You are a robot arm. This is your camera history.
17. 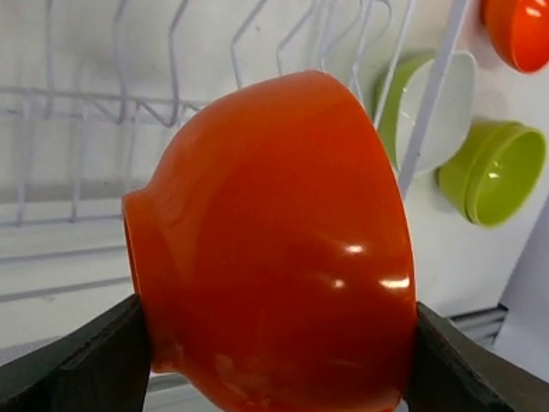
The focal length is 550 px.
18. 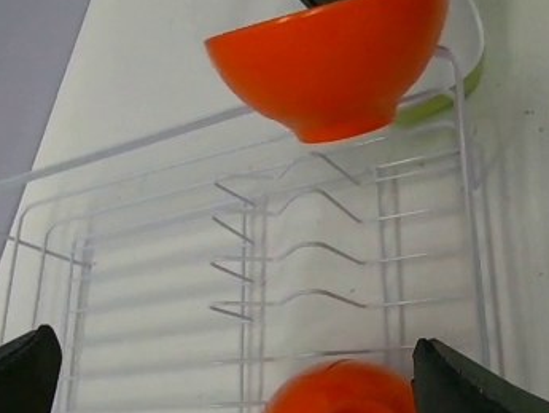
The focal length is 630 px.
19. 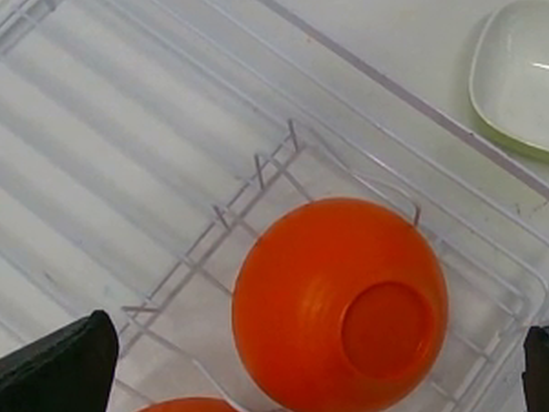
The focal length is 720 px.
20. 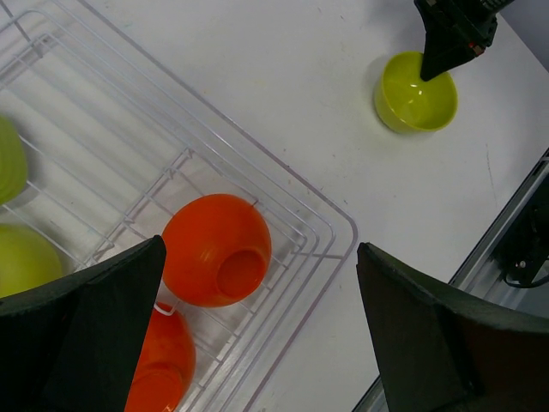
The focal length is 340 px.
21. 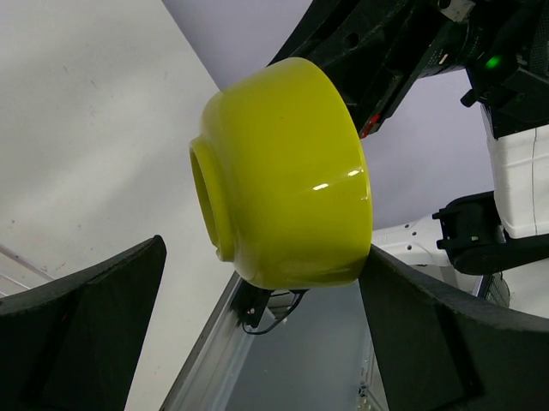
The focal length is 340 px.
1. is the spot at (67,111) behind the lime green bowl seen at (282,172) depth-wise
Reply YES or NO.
YES
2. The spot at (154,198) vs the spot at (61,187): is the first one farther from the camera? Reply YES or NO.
YES
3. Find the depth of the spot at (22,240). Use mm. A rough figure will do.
354 millimeters
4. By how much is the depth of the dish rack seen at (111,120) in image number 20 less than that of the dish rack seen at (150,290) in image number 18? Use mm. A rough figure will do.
167 millimeters
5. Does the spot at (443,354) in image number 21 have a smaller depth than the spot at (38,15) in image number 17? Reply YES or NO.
YES
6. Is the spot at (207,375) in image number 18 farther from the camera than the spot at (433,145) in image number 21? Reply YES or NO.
NO
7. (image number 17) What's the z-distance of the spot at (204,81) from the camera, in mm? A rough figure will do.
367 millimeters
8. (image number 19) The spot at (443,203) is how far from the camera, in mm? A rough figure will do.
438 millimeters
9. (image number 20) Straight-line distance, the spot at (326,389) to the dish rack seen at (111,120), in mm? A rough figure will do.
396 millimeters
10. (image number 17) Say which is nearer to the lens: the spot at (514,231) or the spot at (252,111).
the spot at (252,111)
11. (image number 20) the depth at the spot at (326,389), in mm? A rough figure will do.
390 millimeters
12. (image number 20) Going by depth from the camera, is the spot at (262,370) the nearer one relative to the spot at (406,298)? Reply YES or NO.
NO
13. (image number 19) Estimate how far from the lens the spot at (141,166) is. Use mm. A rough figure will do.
455 millimeters
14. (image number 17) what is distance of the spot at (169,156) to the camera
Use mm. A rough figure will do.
147 millimeters
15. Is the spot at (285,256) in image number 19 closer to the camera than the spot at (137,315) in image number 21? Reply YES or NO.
NO
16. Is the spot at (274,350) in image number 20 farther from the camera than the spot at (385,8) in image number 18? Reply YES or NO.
YES
